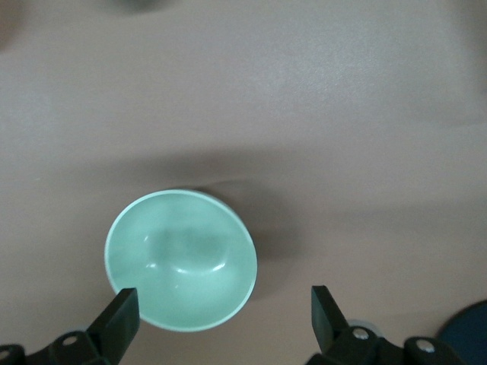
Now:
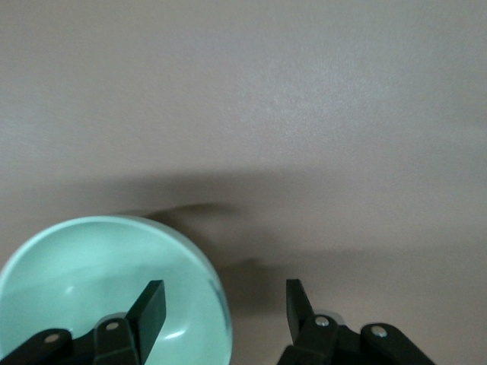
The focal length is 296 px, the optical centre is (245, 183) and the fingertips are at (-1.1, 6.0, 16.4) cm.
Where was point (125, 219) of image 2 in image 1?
[185, 191]
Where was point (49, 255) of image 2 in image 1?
[135, 220]
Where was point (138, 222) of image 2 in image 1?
[197, 193]
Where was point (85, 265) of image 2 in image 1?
[160, 226]
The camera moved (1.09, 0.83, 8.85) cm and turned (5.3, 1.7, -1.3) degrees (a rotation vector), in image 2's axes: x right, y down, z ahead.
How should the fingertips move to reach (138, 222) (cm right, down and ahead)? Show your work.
Same point in image 1: (197, 193)
Lens distortion: small
Corrected for the turn = (197, 193) rotated by (-5.3, -1.7, 1.3) degrees = (187, 219)
Shift in x = 187 - 138 = 49 px
Pixels from centre = 187 - 245 = -58 px
Depth = (focal length * move right - pixels from centre * move ahead) / shift = (296 * 1.09 - (-58) * 8.85) / 49 = (322.64 - (-513.3)) / 49 = 835.94 / 49 = 17.1 cm
Right of the camera = (x - centre x) * depth / focal length = (138 - 245) * 17.1 / 296 = -6.2 cm
Down from the camera = (y - centre y) * depth / focal length = (222 - 183) * 17.1 / 296 = 2.3 cm
From the fingertips = (right, down, depth) - fingertips = (-6.2, 2.3, 17.1) - (-1.1, 6.0, 16.4) = (-5.1, -3.7, 0.7) cm
Would the fingertips close on that exact spot? no
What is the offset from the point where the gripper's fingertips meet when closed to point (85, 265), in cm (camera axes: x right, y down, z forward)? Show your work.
Same point in image 1: (160, 226)
Lens distortion: small
Corrected for the turn = (160, 226) rotated by (-5.3, -1.7, 1.3) degrees = (147, 253)
Shift in x = 147 - 85 = 62 px
Pixels from centre = 147 - 245 = -98 px
Depth = (focal length * move right - pixels from centre * move ahead) / shift = (296 * 1.09 - (-98) * 8.85) / 62 = (322.64 - (-867.3)) / 62 = 1189.94 / 62 = 19.2 cm
Right of the camera = (x - centre x) * depth / focal length = (85 - 245) * 19.2 / 296 = -10.4 cm
Down from the camera = (y - centre y) * depth / focal length = (265 - 183) * 19.2 / 296 = 5.3 cm
From the fingertips = (right, down, depth) - fingertips = (-10.4, 5.3, 19.2) - (-1.1, 6.0, 16.4) = (-9.3, -0.7, 2.8) cm
Would the fingertips close on that exact spot? no
